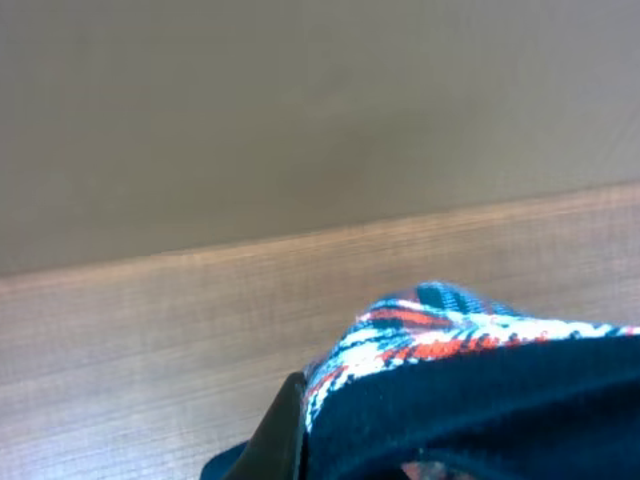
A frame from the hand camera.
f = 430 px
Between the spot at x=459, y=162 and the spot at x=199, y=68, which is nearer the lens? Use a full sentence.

Between the spot at x=199, y=68 and the spot at x=459, y=162, the one that comes first in depth is the spot at x=199, y=68.

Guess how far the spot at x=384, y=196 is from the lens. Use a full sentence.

The spot at x=384, y=196 lies at roughly 34.2 centimeters from the camera.

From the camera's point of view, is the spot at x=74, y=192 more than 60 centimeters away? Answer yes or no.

No.

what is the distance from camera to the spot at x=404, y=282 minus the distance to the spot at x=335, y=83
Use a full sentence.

Relative to the camera, the spot at x=404, y=282 is deeper than the spot at x=335, y=83 by 6.0 centimeters.

